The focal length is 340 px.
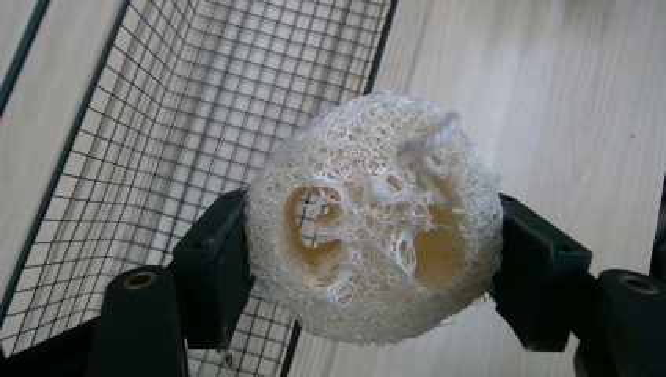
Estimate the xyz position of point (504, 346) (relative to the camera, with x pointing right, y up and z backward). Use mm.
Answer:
(128, -117, -249)

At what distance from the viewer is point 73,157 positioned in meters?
0.255

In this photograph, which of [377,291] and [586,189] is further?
[586,189]

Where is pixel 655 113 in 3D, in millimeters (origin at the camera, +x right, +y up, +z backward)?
(261, 60, -272)

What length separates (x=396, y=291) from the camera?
0.225ft

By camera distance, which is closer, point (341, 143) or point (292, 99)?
point (341, 143)

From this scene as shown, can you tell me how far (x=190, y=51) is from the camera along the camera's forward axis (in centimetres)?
26.6

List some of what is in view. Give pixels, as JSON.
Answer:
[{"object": "loofah sponge", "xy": [376, 219]}]

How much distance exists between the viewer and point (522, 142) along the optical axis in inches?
10.49

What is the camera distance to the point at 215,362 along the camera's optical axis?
0.792ft

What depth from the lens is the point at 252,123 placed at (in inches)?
10.27

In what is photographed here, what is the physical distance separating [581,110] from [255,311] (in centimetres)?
29.9

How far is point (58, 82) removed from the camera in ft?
0.855

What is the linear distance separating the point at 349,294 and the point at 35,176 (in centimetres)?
29.2

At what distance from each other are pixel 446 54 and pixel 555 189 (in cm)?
13.6

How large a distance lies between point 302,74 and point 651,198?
29.0cm

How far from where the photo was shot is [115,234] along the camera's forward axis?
249mm

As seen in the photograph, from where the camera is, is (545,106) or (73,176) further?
(545,106)
